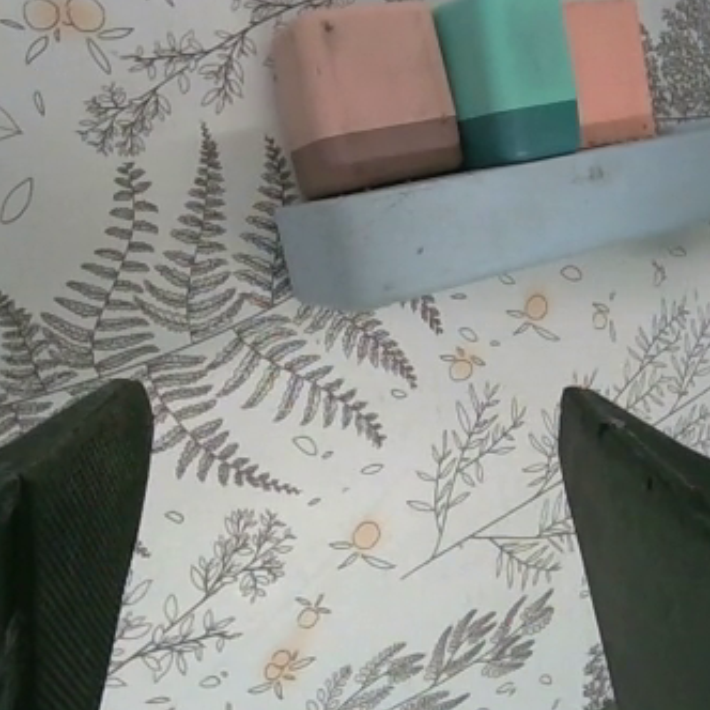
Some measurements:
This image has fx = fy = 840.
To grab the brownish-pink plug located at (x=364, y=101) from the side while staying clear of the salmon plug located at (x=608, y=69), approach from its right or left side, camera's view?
left
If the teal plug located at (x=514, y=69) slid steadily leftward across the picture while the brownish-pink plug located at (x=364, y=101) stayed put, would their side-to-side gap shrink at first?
yes
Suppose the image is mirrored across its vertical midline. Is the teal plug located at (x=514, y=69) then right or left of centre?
left
